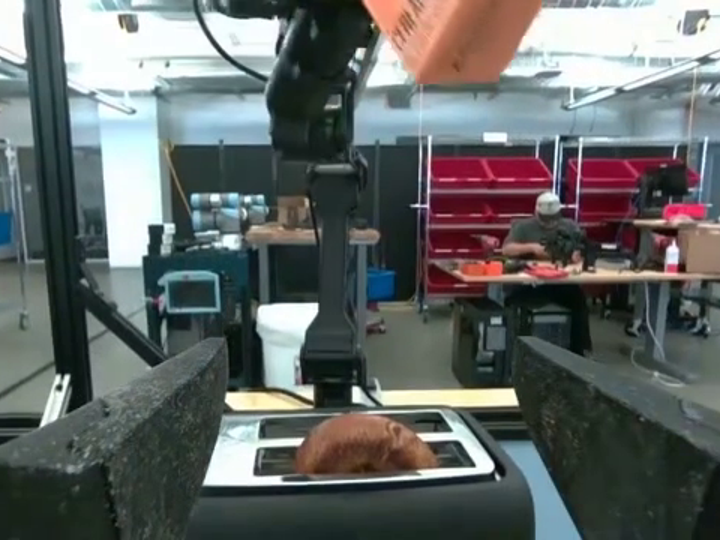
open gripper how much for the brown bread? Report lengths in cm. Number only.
3.3
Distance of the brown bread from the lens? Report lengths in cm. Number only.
28.1
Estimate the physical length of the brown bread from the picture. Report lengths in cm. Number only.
7.7
